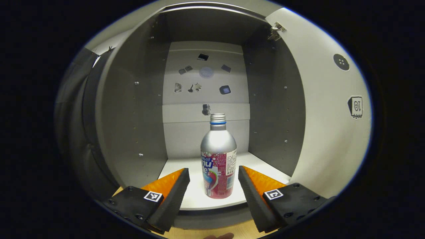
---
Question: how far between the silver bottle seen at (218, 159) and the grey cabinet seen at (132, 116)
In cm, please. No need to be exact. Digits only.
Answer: 18

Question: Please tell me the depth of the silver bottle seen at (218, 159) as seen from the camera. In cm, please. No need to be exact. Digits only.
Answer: 15

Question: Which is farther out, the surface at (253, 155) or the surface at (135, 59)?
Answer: surface at (253, 155)

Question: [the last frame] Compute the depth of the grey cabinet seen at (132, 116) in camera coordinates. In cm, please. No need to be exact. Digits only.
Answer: 17

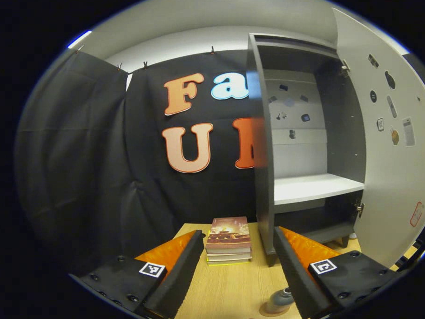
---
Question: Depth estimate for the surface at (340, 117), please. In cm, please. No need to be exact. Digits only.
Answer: 44

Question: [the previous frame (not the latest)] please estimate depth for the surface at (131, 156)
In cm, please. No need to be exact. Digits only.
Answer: 14

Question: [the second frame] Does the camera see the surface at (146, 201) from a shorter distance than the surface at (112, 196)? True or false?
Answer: false

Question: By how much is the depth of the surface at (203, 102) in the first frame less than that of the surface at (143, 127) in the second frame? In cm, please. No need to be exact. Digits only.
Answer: 51

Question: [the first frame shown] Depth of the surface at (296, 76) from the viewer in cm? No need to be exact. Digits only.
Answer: 17

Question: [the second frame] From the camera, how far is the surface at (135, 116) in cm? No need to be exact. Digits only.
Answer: 90

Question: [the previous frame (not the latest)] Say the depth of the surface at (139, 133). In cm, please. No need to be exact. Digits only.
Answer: 19

